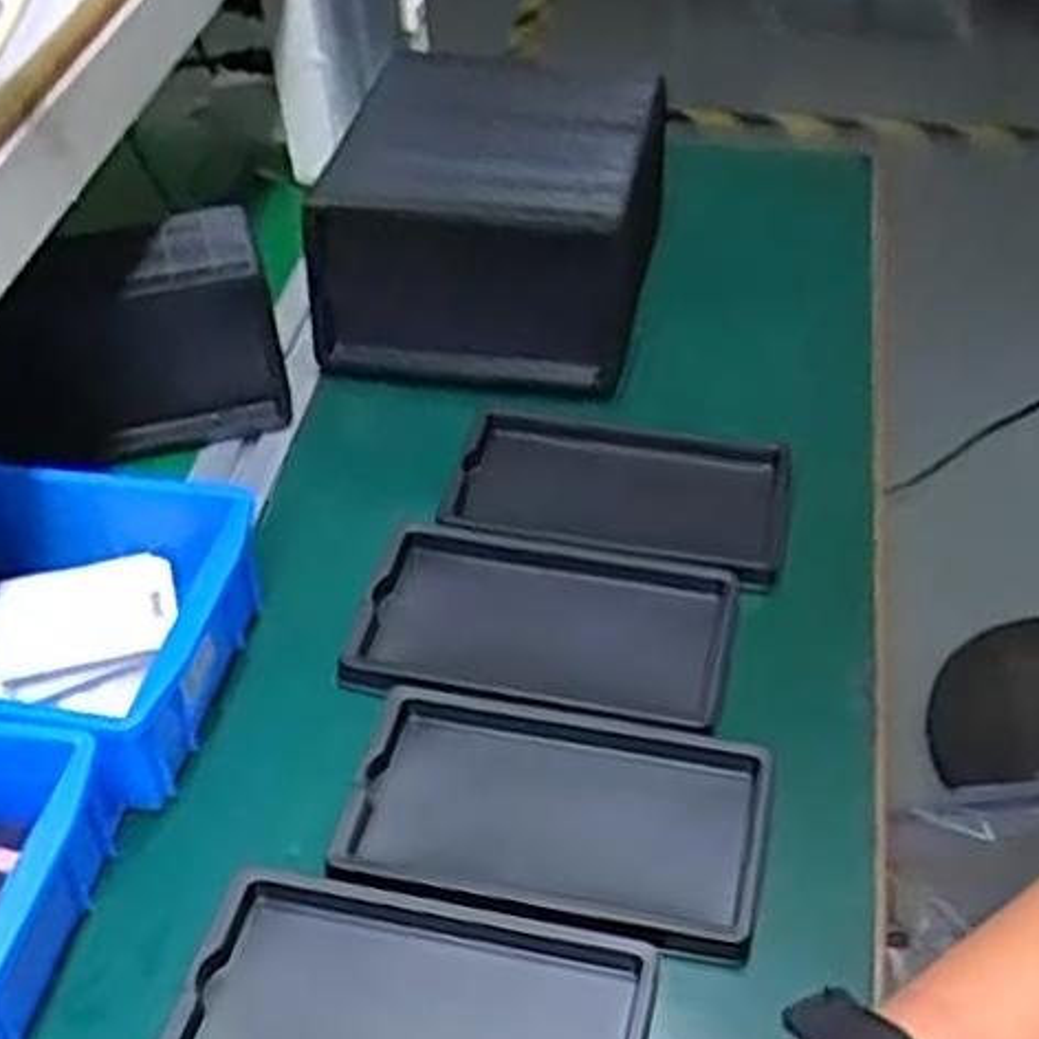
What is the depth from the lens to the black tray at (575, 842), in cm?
55.0
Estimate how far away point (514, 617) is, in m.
0.618
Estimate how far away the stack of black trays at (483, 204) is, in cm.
79.0
